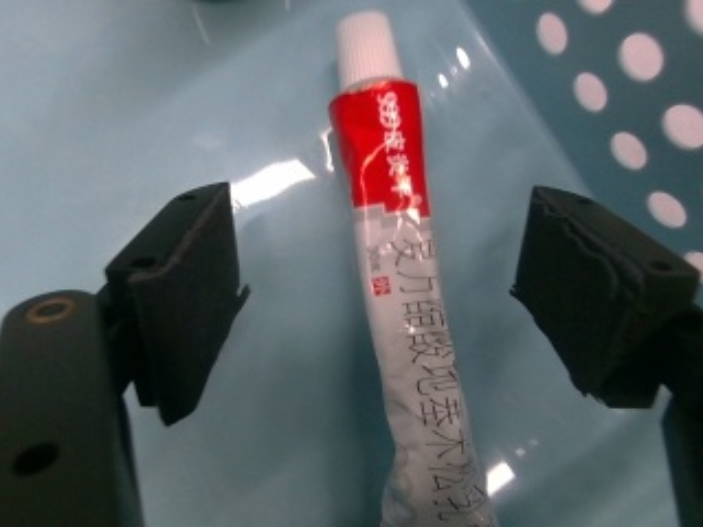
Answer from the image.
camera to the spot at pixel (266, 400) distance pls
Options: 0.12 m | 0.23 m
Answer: 0.12 m
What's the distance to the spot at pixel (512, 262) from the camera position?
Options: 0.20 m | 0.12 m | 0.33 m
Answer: 0.12 m
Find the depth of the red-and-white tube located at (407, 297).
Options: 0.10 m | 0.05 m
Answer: 0.10 m
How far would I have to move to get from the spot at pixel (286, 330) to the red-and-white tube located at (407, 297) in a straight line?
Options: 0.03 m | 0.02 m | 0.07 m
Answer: 0.03 m
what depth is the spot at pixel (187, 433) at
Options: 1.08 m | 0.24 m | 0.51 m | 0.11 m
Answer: 0.11 m
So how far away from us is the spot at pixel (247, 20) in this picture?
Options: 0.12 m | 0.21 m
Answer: 0.12 m
